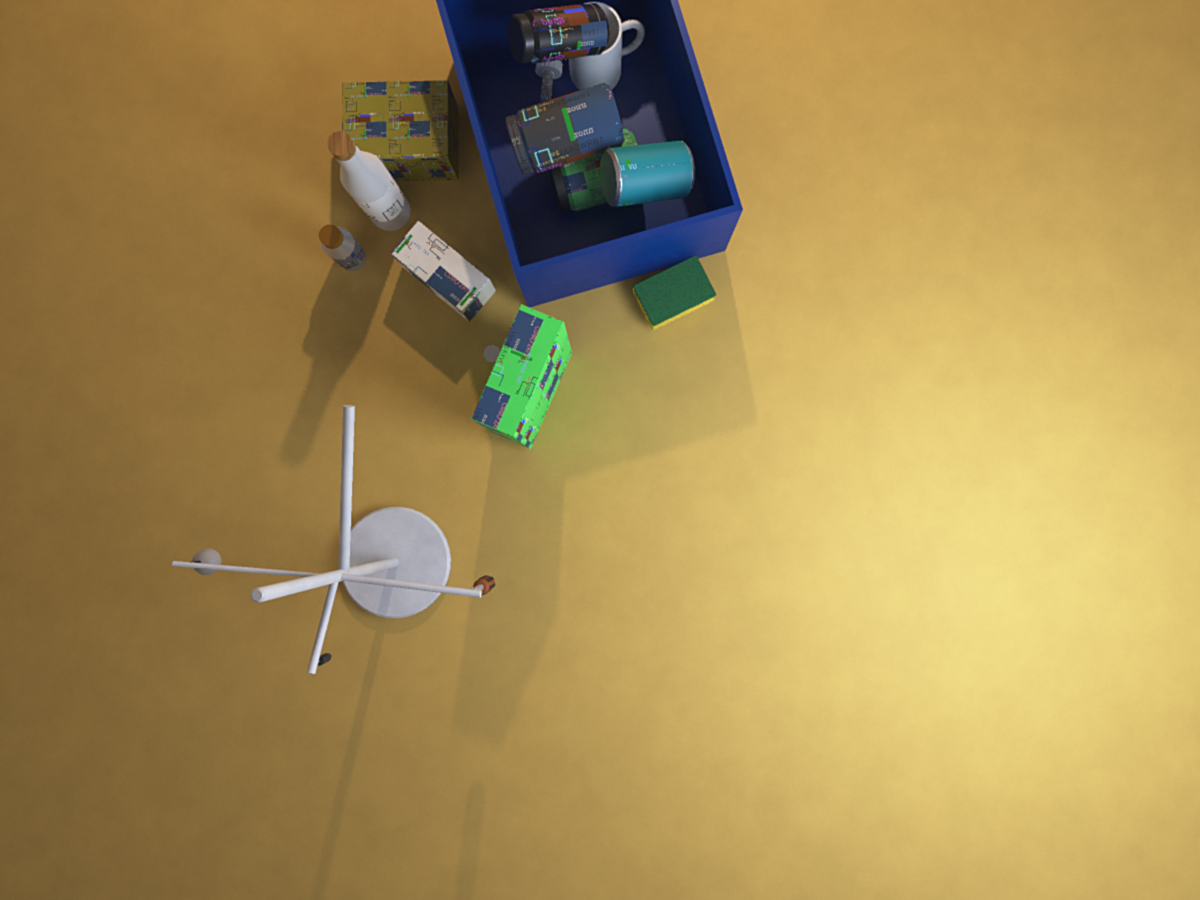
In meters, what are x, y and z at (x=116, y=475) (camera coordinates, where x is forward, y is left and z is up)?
(1.222, 0.704, -0.037)

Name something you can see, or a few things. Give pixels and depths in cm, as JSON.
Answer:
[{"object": "box", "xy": [524, 377], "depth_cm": 101.5}, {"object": "can", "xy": [646, 173], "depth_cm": 108.6}]

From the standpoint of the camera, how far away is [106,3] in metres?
1.27

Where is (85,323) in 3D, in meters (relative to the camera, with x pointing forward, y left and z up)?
(1.239, 0.759, 0.187)

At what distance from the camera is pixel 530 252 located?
4.043 ft

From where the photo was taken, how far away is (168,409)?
1.23 m

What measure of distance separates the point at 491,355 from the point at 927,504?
0.66m

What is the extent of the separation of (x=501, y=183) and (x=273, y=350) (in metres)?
0.41

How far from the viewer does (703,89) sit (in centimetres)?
107.3

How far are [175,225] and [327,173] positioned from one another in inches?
9.38

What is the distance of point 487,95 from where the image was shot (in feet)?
4.10

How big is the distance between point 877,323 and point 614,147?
1.487ft

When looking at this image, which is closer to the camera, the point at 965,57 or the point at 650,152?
the point at 650,152

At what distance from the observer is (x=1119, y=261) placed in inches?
48.03

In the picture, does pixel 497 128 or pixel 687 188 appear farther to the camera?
pixel 497 128

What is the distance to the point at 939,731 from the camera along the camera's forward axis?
3.862ft

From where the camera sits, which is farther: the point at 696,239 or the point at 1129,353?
the point at 1129,353

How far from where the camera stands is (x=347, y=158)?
3.360ft
